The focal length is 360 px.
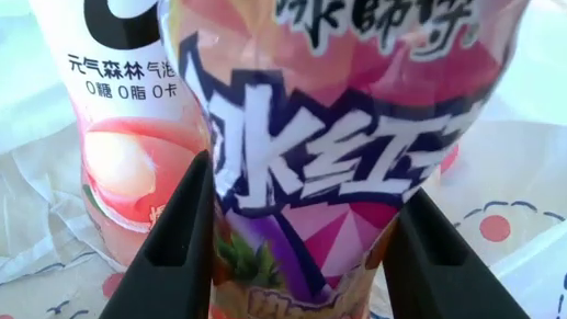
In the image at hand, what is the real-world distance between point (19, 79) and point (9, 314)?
107mm

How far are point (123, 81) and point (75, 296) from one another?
0.10 metres

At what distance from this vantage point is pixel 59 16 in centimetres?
8.8

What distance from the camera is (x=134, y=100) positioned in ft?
0.34

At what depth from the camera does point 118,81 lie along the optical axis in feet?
0.33

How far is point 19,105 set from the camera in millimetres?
179

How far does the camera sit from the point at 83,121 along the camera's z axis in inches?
4.45

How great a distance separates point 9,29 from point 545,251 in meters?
0.22

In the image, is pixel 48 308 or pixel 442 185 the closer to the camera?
pixel 48 308

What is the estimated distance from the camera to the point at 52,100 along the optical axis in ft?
0.63

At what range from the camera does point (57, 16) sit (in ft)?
0.29

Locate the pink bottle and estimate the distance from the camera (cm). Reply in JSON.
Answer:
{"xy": [122, 107], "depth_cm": 10.5}

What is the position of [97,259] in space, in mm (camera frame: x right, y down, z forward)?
(-85, 46, 160)

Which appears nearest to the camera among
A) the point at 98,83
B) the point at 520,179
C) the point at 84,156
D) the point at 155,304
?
the point at 155,304

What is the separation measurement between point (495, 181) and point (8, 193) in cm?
23.8

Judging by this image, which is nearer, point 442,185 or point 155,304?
point 155,304

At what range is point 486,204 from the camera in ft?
0.54

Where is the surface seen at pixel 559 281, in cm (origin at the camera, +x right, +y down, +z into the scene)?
(8.0, 3.5, 10.6)
